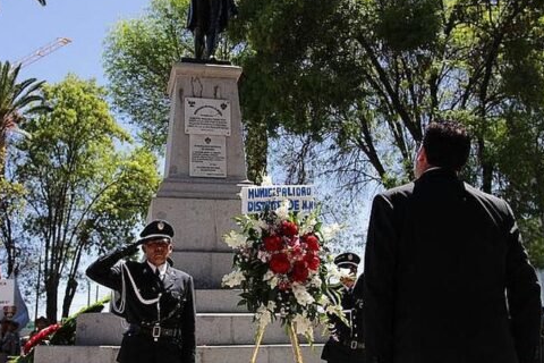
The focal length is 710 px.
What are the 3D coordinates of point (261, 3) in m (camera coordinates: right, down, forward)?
(-0.30, -4.92, 19.44)

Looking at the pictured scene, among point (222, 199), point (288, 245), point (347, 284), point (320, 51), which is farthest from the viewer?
point (320, 51)

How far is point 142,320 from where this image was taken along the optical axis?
584cm

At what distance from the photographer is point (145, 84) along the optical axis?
33943 millimetres

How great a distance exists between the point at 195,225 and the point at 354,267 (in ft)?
12.5

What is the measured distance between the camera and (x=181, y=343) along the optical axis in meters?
5.94

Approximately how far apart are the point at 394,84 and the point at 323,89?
9.66ft

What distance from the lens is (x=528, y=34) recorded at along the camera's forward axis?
64.4 feet

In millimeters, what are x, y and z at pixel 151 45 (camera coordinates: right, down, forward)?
(-5754, -6453, 33299)

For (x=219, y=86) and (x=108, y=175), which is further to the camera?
(x=108, y=175)

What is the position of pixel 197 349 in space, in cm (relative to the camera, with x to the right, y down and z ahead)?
(-91, 205, 865)

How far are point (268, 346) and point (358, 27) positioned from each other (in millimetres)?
12535

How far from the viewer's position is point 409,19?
18.6 m

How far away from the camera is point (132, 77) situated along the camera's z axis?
34.3 m

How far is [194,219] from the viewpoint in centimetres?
1153

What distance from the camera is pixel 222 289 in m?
10.4

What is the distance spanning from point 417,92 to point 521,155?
178 inches

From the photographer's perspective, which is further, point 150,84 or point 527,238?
point 150,84

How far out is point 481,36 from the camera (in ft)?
66.7

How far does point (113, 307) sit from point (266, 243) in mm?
1479

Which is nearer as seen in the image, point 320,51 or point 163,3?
point 320,51

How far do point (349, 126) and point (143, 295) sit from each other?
16.2 meters

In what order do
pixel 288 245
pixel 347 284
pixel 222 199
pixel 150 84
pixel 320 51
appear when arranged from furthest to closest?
1. pixel 150 84
2. pixel 320 51
3. pixel 222 199
4. pixel 347 284
5. pixel 288 245
